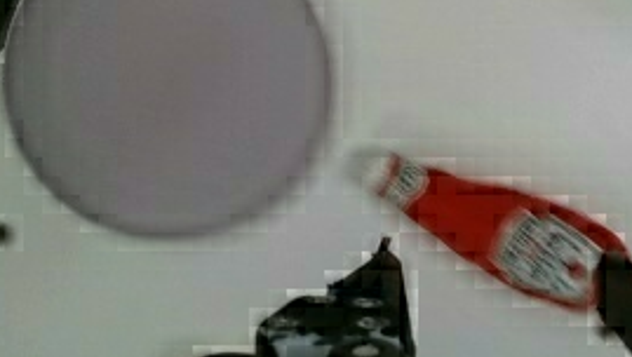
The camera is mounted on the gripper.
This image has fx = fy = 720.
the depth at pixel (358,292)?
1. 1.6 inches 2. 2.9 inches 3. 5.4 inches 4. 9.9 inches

3

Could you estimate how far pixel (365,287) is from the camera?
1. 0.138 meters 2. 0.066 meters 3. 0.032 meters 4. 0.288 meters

1

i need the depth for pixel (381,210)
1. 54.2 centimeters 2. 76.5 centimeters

1

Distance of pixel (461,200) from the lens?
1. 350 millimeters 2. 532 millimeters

2

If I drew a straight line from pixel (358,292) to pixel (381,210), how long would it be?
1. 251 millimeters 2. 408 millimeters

2

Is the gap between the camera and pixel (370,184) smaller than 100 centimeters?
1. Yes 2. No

1

